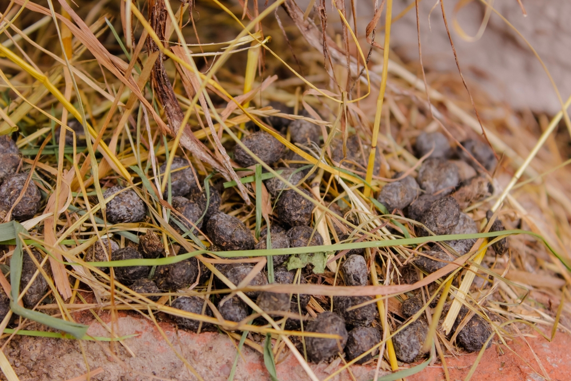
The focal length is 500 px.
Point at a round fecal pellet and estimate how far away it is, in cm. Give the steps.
Location: (259, 149)
Opposite edges: (234, 153), (285, 145)
Apparent size = √((285 - 234)² + (153 - 145)²) = 52 px
True size ≈ 1.2 cm
Distance = focal length × true size / apparent size = 500 × 1.2 / 52 = 11.5 cm
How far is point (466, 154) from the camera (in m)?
0.143
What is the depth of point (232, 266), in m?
0.103
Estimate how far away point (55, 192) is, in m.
0.111
